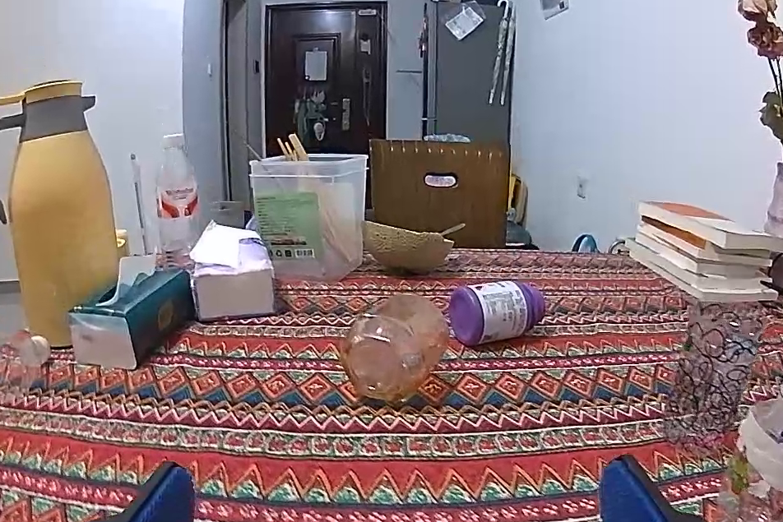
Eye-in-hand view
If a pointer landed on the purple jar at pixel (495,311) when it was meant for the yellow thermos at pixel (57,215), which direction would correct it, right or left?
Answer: left
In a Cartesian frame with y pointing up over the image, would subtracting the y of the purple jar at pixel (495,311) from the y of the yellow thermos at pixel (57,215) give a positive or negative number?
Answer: positive
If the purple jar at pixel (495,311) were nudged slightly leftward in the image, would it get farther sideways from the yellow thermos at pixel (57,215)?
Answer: no
